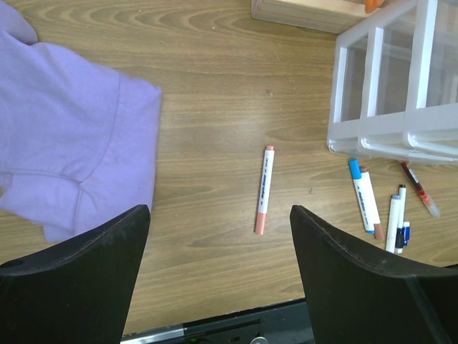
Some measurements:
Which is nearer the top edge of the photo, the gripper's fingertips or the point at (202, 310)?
the gripper's fingertips

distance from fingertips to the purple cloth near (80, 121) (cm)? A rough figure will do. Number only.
22

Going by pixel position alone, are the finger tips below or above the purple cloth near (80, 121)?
below

